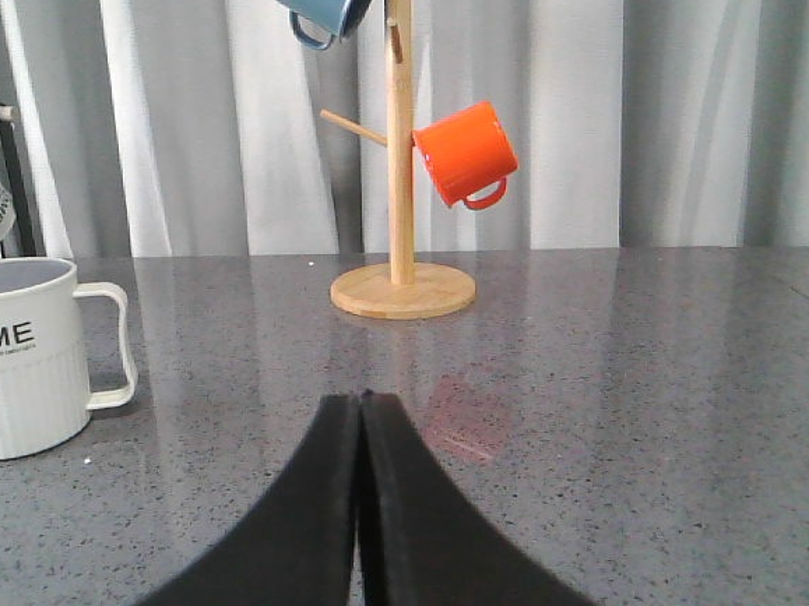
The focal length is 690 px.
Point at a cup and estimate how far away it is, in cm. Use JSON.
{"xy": [9, 356], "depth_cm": 36.5}
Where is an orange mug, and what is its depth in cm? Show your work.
Pixel: (467, 152)
Opposite edges: (430, 178), (509, 141)
Apparent size = sqrt((509 - 430)**2 + (178 - 141)**2) = 87 px
Real size ~ 6.9 cm
Distance = focal length * real size / apparent size = 690 * 6.9 / 87 = 54.7 cm
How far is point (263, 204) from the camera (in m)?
0.77
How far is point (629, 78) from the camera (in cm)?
70.4
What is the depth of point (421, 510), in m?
0.08
